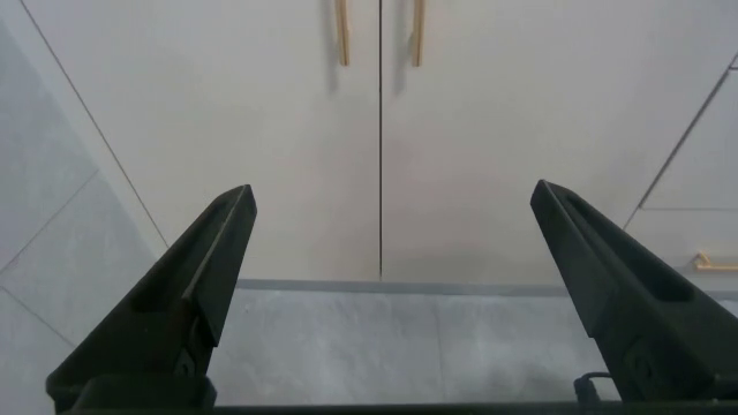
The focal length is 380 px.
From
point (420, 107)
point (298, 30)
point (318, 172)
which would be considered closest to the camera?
point (298, 30)

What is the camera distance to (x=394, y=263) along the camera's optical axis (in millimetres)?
663

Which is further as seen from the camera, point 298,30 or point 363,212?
point 363,212

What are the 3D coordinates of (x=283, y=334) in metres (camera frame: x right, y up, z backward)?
(-0.162, -0.240, -0.732)

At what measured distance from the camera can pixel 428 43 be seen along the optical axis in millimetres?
399

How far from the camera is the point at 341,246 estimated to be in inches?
24.94

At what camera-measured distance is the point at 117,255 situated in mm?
580

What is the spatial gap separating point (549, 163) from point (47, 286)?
0.674 meters

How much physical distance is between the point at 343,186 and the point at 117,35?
0.317 metres

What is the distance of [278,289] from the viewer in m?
0.797

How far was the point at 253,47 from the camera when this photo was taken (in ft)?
1.343

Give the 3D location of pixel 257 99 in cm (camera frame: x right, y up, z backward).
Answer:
(-13.1, 13.7, -45.3)

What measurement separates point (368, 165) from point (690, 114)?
40.4 centimetres

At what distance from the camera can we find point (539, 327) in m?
0.735

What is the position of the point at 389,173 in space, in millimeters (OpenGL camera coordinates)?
(33, 55, -525)

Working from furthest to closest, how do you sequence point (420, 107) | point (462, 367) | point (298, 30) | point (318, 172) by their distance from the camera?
1. point (462, 367)
2. point (318, 172)
3. point (420, 107)
4. point (298, 30)

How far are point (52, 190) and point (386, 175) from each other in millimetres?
431

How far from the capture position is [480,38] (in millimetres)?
395

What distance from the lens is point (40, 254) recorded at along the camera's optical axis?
0.458 meters

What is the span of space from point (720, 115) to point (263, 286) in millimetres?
787

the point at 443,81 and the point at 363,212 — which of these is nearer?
the point at 443,81

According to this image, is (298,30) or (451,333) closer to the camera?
(298,30)

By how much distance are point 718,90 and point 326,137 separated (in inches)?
18.41
